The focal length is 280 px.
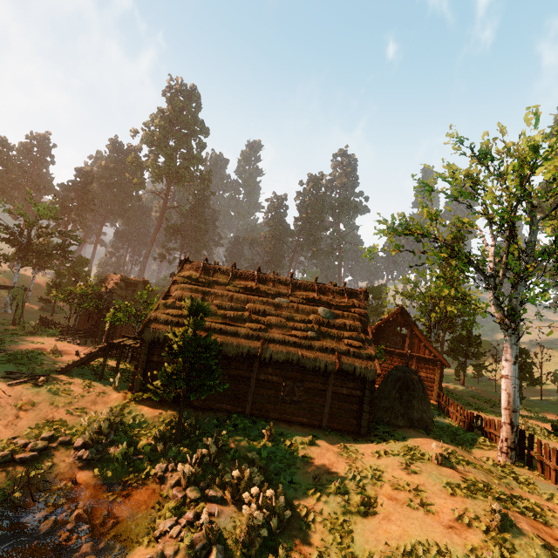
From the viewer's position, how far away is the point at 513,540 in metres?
7.12

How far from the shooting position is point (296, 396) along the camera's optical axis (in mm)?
14641

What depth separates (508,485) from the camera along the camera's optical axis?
32.7 feet

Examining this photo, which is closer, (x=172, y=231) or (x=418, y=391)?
(x=418, y=391)

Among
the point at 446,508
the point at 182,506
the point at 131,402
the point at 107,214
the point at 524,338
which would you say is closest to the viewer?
the point at 446,508

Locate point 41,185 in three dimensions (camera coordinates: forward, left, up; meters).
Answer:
(58.00, 49.39, 19.48)

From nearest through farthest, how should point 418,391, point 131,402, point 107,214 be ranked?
point 131,402, point 418,391, point 107,214

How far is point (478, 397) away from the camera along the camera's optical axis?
3005 cm

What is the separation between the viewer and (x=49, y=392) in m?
13.4

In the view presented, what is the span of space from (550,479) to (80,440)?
59.6 feet

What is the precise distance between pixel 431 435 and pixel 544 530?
233 inches

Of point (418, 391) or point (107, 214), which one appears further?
point (107, 214)

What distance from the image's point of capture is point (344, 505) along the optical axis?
9133 mm

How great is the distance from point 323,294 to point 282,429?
8.38 meters

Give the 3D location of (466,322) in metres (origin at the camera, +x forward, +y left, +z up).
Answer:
(34.47, -23.21, -5.33)

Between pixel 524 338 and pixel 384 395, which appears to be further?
pixel 524 338

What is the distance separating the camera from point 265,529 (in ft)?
25.2

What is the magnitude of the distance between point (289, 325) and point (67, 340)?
19.5 meters

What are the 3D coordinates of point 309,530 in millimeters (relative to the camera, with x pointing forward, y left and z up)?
(8562, -950, -7720)

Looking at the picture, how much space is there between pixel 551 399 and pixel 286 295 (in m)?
40.3

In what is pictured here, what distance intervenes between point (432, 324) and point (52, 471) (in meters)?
37.2

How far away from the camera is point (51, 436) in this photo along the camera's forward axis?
35.6 feet

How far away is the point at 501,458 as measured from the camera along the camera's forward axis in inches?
484
